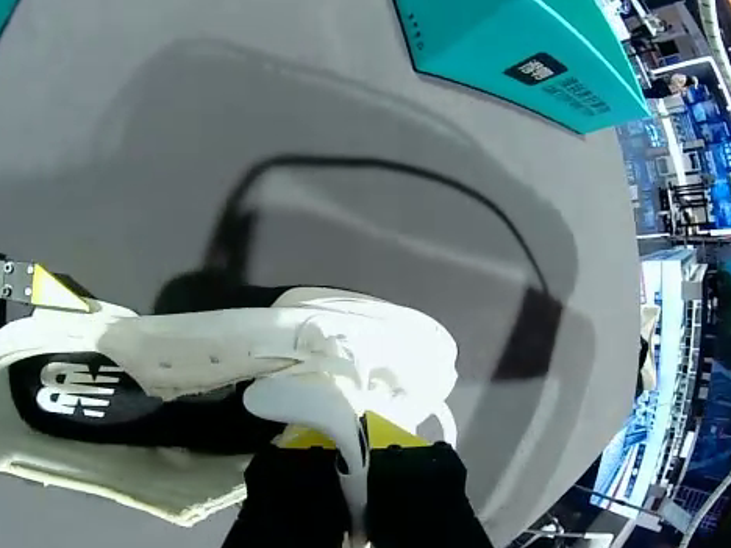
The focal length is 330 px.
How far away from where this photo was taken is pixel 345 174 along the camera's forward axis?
236mm

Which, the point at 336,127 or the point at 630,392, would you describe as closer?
the point at 336,127

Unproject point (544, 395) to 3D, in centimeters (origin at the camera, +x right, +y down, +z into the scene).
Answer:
(22.4, 14.7, 34.8)

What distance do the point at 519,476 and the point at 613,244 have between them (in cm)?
42.2

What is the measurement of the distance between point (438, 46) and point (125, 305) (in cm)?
31.3

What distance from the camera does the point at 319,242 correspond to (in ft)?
0.736

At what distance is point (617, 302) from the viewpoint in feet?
1.558

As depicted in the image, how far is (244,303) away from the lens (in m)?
0.199

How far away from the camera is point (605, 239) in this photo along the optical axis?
45.1 centimetres

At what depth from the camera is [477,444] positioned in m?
0.291

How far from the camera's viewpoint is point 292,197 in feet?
0.710

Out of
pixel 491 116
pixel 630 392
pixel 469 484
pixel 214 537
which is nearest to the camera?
pixel 214 537

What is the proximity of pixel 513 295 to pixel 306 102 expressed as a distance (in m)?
0.264

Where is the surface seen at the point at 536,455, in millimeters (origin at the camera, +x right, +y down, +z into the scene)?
(228, 234, 345)

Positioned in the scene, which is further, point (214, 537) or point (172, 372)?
point (214, 537)

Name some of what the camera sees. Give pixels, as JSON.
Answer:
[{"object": "dark insole", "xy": [69, 397]}, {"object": "shoe tongue", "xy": [317, 397]}]

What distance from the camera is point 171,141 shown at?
0.178 m

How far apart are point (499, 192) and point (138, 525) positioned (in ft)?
1.436
